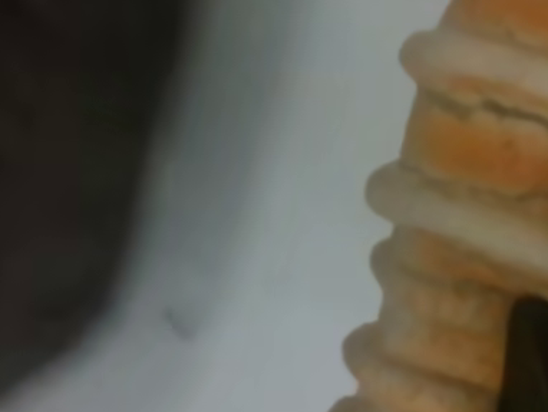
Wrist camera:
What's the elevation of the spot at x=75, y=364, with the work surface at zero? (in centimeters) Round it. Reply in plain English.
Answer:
Its height is 0 cm.
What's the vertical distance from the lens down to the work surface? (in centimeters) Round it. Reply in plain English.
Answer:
It's 24 cm up.
